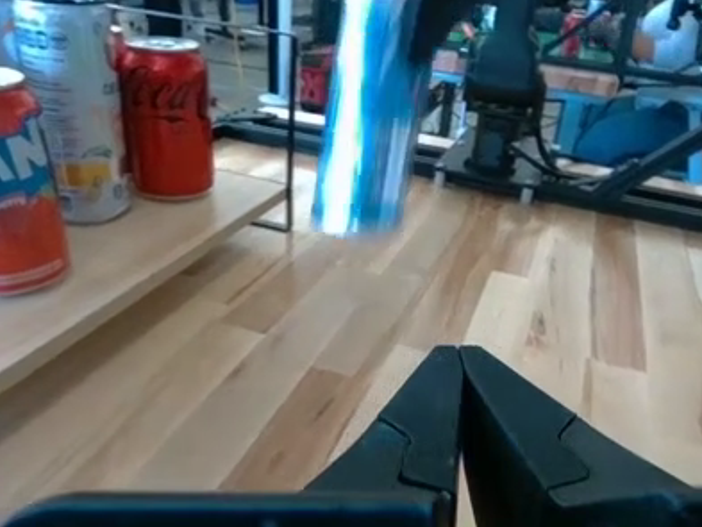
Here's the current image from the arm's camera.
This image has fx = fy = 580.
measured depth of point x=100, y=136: 42.5 centimetres.
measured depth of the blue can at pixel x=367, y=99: 29.6 centimetres.
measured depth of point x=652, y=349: 42.1 centimetres.
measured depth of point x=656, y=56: 181.3 centimetres.
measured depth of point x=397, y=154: 30.5 centimetres.
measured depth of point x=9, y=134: 32.4 centimetres.
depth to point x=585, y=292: 49.5 centimetres.
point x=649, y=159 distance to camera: 62.7 centimetres.
